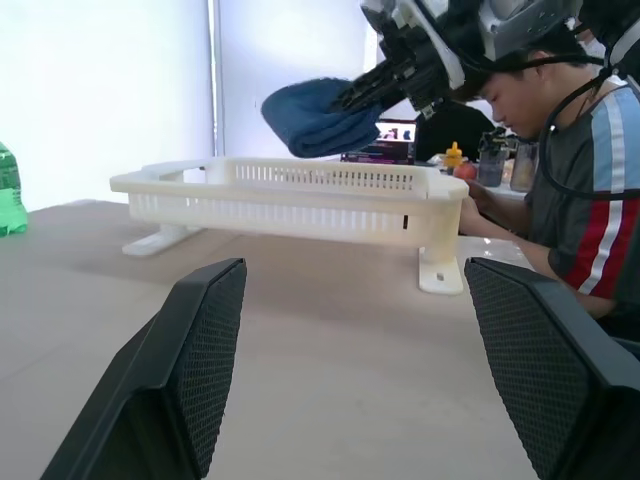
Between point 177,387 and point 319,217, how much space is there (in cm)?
31.0

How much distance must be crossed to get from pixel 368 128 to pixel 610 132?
0.545 m

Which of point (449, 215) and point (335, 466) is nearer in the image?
point (335, 466)

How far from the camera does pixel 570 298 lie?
0.233 ft

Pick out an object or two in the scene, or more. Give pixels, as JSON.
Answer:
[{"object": "person", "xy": [569, 180]}]

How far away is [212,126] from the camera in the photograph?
1.192 meters

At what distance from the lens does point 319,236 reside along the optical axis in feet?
1.248

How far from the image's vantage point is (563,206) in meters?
0.691

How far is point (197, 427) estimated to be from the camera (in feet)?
0.218

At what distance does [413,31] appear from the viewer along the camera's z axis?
29.0 cm

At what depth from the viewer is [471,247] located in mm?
570

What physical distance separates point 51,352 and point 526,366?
321mm

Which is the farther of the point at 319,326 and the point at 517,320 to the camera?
the point at 319,326

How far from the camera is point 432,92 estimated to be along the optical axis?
1.043 ft

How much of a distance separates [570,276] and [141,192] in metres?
0.659

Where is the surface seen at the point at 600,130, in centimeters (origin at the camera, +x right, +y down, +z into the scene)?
(48.0, -19.1, 65.9)

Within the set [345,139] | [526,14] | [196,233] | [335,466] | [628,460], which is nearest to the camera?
[628,460]

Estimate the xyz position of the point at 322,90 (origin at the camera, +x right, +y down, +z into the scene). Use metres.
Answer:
(0.002, -0.134, 0.344)
